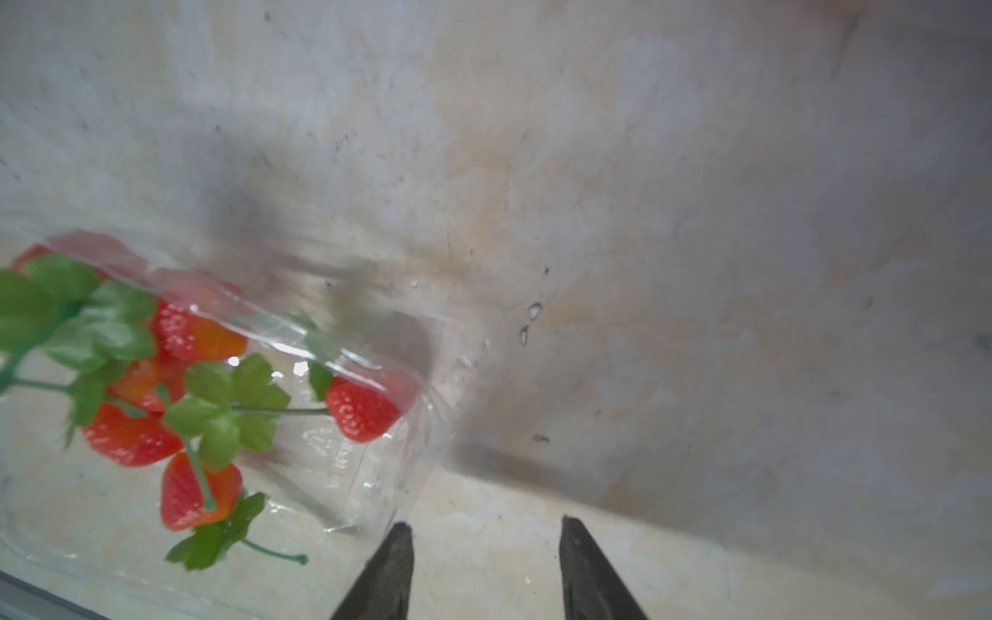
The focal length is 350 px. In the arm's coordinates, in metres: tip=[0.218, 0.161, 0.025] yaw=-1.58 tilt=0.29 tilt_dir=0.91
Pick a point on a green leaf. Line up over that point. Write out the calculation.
Green leaf: at (256, 424)
Where the gripper would land: (502, 487)
Error right in the picture ≈ -0.062 m
Error up in the picture ≈ 0.024 m
Picture right, in the arm's axes = (cos(yaw), sin(yaw)) = (cos(-1.58), sin(-1.58)) = (-0.009, -1.000)
Picture up, in the arm's axes = (-sin(yaw), cos(yaw)) = (1.000, -0.009)
Move = error right * picture right + error up * picture up = -0.062 * (-0.009, -1.000) + 0.024 * (1.000, -0.009) = (0.025, 0.062) m
New position = tip + move = (0.218, 0.161) + (0.025, 0.062) = (0.243, 0.223) m
Distance to move = sqrt(0.025^2 + 0.062^2) = 0.067 m
Lined up before the move (within 0.02 m)? 0.067 >= 0.02, so no
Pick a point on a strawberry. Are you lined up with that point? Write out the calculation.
Strawberry: at (184, 513)
Where the gripper would land: (502, 487)
Error right in the picture ≈ -0.086 m
Error up in the picture ≈ -0.001 m
Picture right, in the arm's axes = (cos(yaw), sin(yaw)) = (cos(-1.58), sin(-1.58)) = (-0.009, -1.000)
Picture up, in the arm's axes = (-sin(yaw), cos(yaw)) = (1.000, -0.009)
Move = error right * picture right + error up * picture up = -0.086 * (-0.009, -1.000) + (-0.001) * (1.000, -0.009) = (0.000, 0.086) m
New position = tip + move = (0.218, 0.161) + (0.000, 0.086) = (0.218, 0.247) m
Distance to move = sqrt(0.000^2 + 0.086^2) = 0.086 m
Lined up (within 0.02 m)? 0.086 >= 0.02, so no
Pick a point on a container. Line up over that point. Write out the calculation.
Container: at (80, 522)
Where the gripper would land: (502, 487)
Error right in the picture ≈ -0.207 m
Error up in the picture ≈ -0.059 m
Picture right, in the arm's axes = (cos(yaw), sin(yaw)) = (cos(-1.58), sin(-1.58)) = (-0.009, -1.000)
Picture up, in the arm's axes = (-sin(yaw), cos(yaw)) = (1.000, -0.009)
Move = error right * picture right + error up * picture up = -0.207 * (-0.009, -1.000) + (-0.059) * (1.000, -0.009) = (-0.057, 0.208) m
New position = tip + move = (0.218, 0.161) + (-0.057, 0.208) = (0.161, 0.369) m
Distance to move = sqrt((-0.057)^2 + 0.208^2) = 0.216 m
Lined up before the move (within 0.02 m)? 0.216 >= 0.02, so no
